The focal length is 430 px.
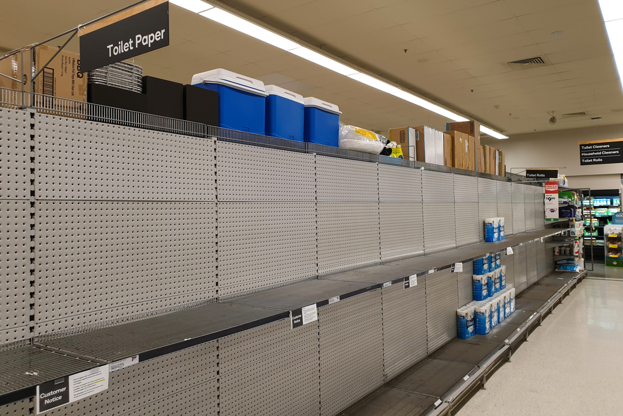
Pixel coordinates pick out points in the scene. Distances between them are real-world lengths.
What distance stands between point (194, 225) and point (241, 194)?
1.17 feet

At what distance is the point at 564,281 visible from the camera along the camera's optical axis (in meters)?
7.92

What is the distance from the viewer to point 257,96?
2.41m

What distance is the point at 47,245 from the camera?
152cm

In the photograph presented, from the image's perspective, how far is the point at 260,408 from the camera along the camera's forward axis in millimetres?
2258

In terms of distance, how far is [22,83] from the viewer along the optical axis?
4.98ft

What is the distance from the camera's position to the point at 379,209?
352 cm

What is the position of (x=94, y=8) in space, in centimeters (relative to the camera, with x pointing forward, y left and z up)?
(498, 254, 234)

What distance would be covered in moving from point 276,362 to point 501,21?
5.31m

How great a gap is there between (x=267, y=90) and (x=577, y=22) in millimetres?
5177

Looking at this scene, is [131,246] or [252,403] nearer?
[131,246]

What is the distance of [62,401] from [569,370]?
453 cm

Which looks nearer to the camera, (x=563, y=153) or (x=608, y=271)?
(x=608, y=271)

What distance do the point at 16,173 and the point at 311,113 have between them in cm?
179

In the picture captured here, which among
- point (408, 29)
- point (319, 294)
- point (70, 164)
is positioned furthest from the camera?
point (408, 29)

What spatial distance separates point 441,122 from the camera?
39.2ft

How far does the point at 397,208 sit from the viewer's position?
3.76m

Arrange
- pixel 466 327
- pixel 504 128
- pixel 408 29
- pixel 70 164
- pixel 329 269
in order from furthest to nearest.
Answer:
pixel 504 128 → pixel 408 29 → pixel 466 327 → pixel 329 269 → pixel 70 164

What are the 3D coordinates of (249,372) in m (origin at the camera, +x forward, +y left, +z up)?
(2.21, 0.32, -0.85)

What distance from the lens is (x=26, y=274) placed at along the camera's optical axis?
146 cm

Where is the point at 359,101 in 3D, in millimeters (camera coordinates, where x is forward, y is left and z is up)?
(9469, -1076, 2359)

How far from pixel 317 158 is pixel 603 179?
44.6ft
